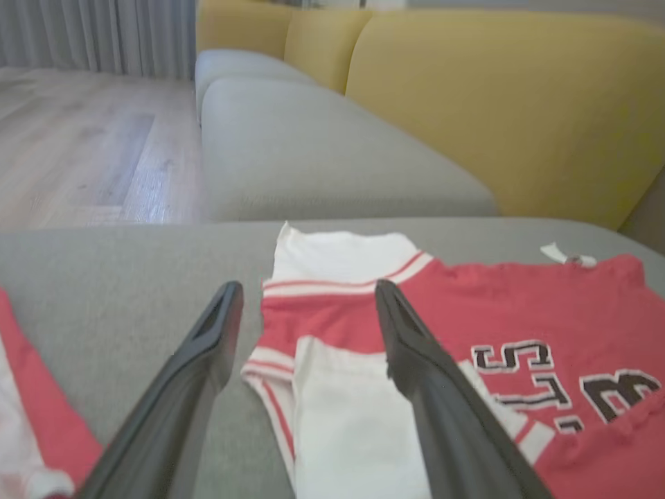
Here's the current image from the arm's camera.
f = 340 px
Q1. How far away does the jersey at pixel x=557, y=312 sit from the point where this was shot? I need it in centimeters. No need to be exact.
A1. The jersey at pixel x=557, y=312 sits about 30 centimeters away.

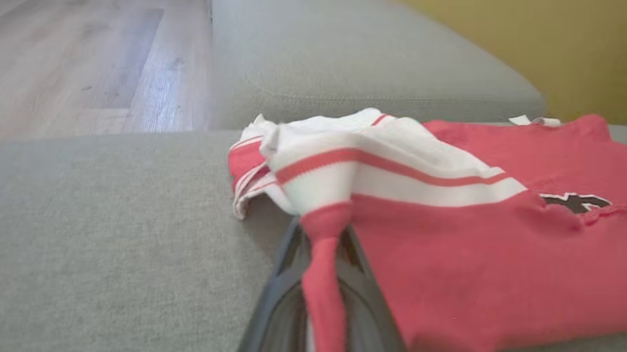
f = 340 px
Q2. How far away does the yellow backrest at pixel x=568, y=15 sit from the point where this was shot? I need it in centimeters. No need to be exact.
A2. The yellow backrest at pixel x=568, y=15 sits about 60 centimeters away.

